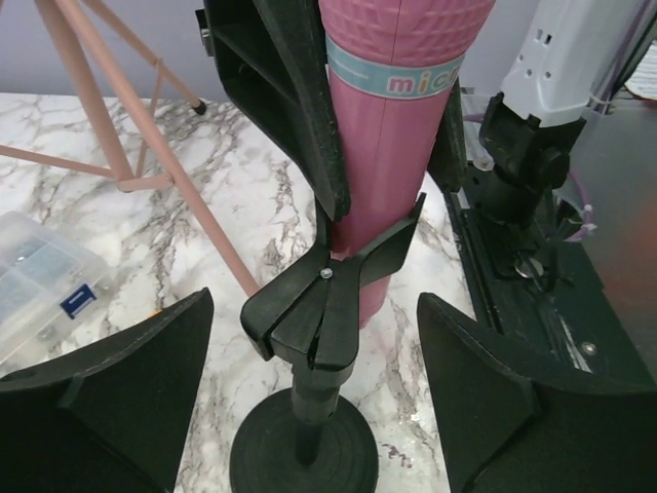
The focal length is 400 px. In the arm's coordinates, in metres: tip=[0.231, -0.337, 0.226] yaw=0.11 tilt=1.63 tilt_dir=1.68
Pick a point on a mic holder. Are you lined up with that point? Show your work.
Mic holder: at (318, 308)
Going straight down, the gripper lands at: (313, 302)
Error right in the image ≈ 0.002 m
Error up in the image ≈ -0.012 m
Image right, in the arm's axes = (cos(yaw), sin(yaw)) = (cos(0.11), sin(0.11)) = (0.994, 0.110)
Image up, in the arm's axes = (-sin(yaw), cos(yaw)) = (-0.110, 0.994)
Move = error right × image right + error up × image up = 0.002 × (0.994, 0.110) + (-0.012) × (-0.110, 0.994) = (0.003, -0.012) m
Goal = tip + move = (0.231, -0.337) + (0.003, -0.012) = (0.234, -0.349) m
Length of the move = √(0.003² + (-0.012)²) = 0.012 m
Lined up (within 0.02 m)? 0.012 < 0.02, so yes
